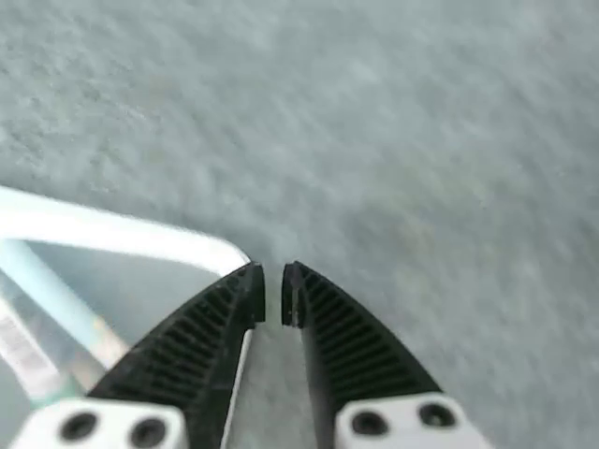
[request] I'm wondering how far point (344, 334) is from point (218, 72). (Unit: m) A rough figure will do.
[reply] 0.10 meters
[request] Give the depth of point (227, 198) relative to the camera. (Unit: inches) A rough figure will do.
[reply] 7 inches
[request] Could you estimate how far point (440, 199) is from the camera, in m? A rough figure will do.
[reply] 0.16 meters
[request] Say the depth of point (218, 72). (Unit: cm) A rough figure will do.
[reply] 15 centimeters
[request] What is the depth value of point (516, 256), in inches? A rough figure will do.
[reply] 7 inches
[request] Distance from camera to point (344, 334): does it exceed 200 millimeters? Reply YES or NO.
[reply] NO
